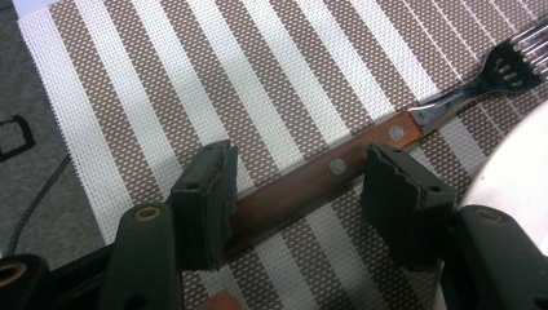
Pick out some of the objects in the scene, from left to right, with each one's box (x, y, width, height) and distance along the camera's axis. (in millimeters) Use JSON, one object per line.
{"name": "striped placemat", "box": [19, 0, 529, 309], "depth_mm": 118}
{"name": "white plate", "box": [460, 101, 88, 155], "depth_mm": 80}

